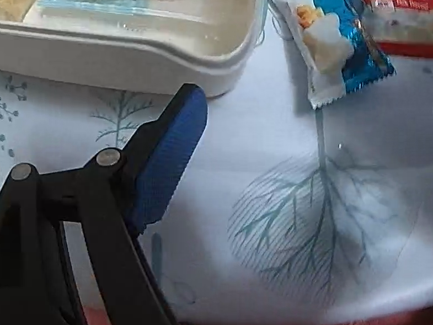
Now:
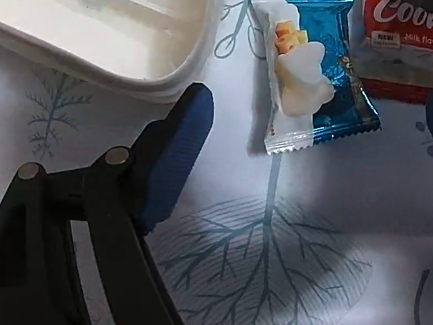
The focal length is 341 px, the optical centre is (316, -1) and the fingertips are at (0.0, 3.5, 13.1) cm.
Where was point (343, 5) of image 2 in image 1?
out of view
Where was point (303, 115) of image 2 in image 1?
[333, 71]
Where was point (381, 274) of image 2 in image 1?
[428, 199]
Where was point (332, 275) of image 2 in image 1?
[387, 207]
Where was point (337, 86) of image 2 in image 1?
[355, 41]
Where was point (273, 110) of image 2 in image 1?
[309, 71]
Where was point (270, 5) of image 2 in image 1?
out of view
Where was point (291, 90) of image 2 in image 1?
[321, 53]
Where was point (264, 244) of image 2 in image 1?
[325, 190]
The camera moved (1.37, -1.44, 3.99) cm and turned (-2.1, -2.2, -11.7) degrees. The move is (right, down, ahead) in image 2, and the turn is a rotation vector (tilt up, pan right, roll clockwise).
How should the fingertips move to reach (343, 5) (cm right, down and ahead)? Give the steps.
In image 1: out of view, so can't triangulate
Estimated depth ≈ 16.2 cm
Right of the camera = (x - centre x) * depth / focal length = (343 - 316) * 16.2 / 341 = 1.3 cm
Down from the camera = (y - centre y) * depth / focal length = (5 - (-1)) * 16.2 / 341 = 0.3 cm
Offset = (right, down, depth) - fingertips = (1.3, 0.3, 16.2) - (0.0, 3.5, 13.1) = (1.3, -3.2, 3.1) cm
Would closing now pinch that exact spot? no
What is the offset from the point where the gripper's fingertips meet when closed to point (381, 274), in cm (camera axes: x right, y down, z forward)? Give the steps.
In image 1: (428, 199)
Lens distortion: too large to triangulate
Estimated depth ≈ 11.8 cm
Right of the camera ≈ 3.0 cm
Down from the camera ≈ 12.9 cm
Offset = (right, down, depth) - fingertips = (3.0, 12.9, 11.8) - (0.0, 3.5, 13.1) = (3.0, 9.4, -1.3) cm
Would closing now pinch that exact spot? no
